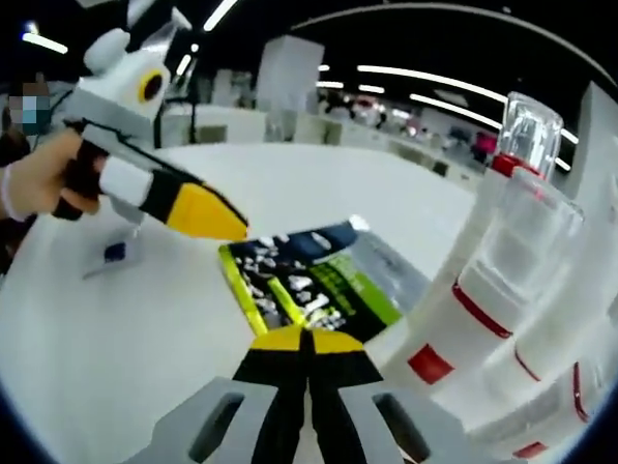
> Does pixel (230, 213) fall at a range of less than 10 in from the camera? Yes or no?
Yes
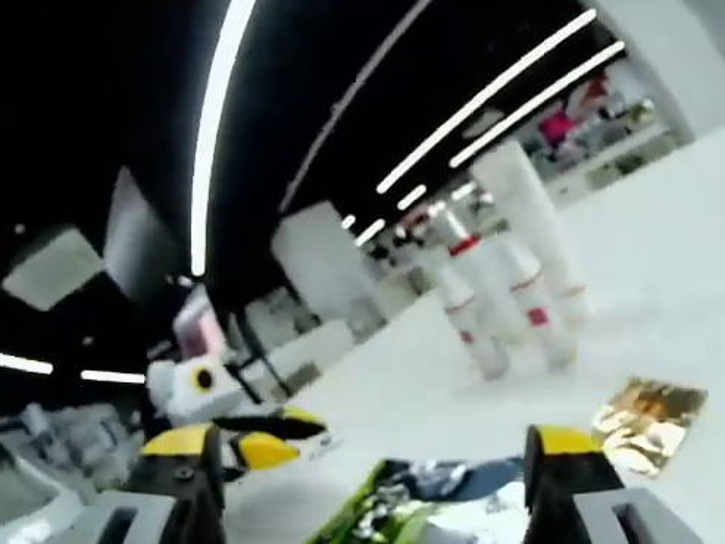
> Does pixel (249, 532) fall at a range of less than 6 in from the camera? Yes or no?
No
